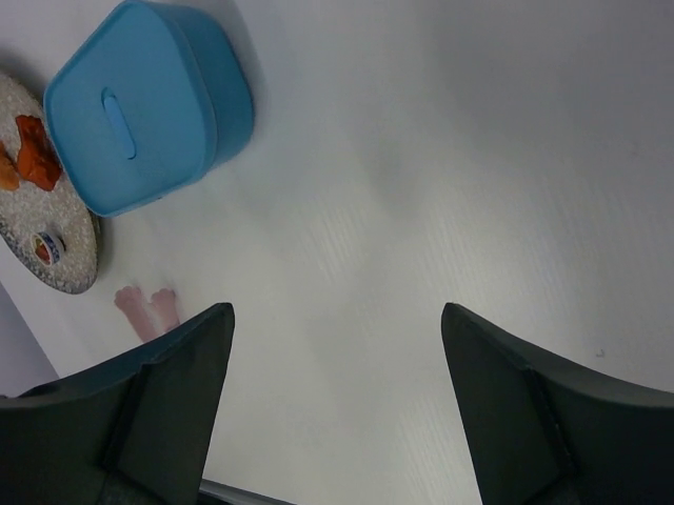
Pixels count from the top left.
In camera coordinates, the point at column 622, row 149 has a depth of 17.5 centimetres.
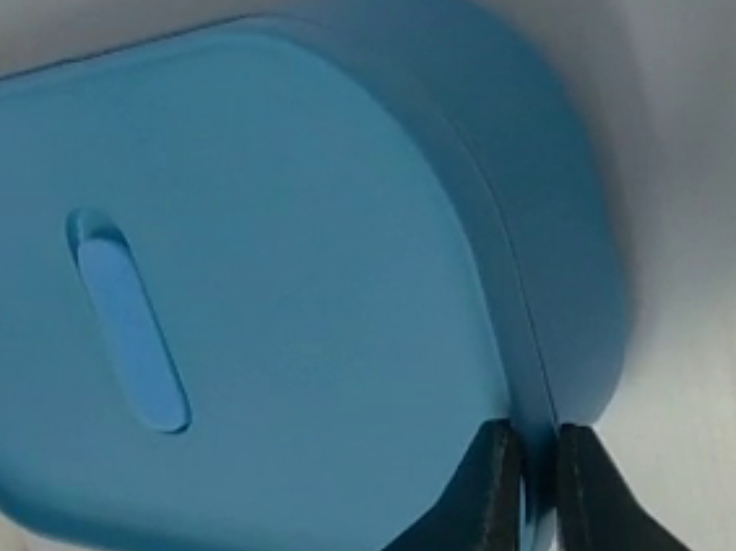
In camera coordinates, the point at column 315, row 515 has a depth of 19.3 centimetres.
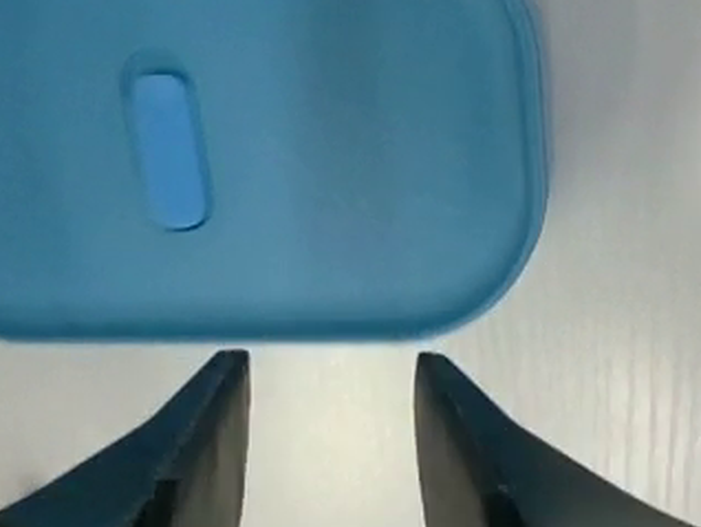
In camera coordinates, the point at column 596, row 115 has a depth of 23.9 centimetres.
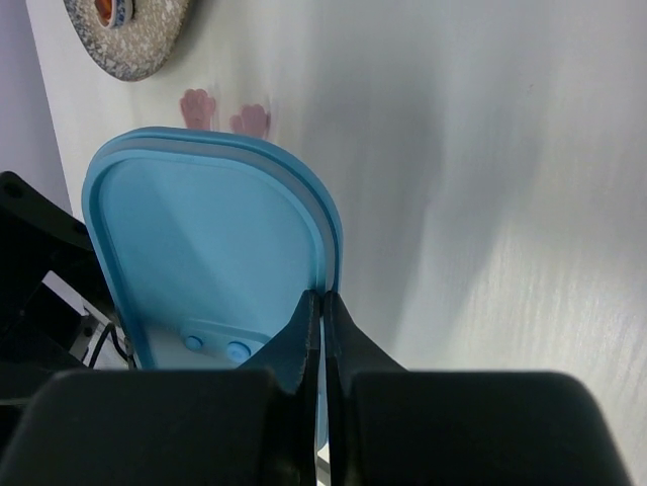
In camera coordinates, the point at column 414, row 81 has a depth of 19.6 centimetres.
